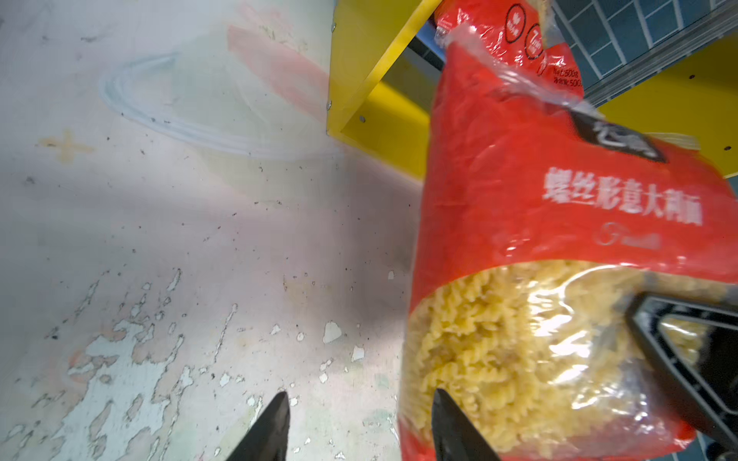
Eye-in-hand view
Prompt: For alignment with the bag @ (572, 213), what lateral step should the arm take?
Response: 0.094 meters to the right

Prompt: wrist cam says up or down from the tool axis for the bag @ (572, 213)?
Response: up

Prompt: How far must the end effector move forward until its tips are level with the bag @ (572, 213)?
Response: 0.045 meters

